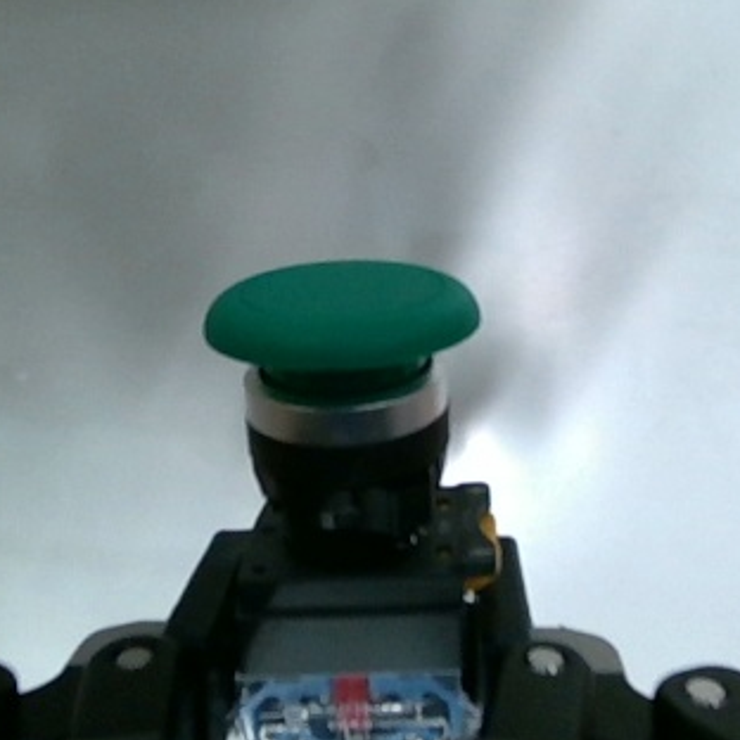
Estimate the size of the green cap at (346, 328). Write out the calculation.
Actual size ~ 3.8 cm
Endpoints: (205, 328), (475, 328)
Apparent size = 475 - 205 = 270 px
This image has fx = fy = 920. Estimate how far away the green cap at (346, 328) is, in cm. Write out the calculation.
Depth = focal length * actual size / apparent size = 920 * 3.8 / 270 = 12.9 cm
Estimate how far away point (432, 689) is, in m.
0.128
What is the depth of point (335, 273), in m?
0.145
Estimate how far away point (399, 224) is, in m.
0.213
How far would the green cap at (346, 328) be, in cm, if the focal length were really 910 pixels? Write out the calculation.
Depth = focal length * actual size / apparent size = 910 * 3.8 / 270 = 12.8 cm
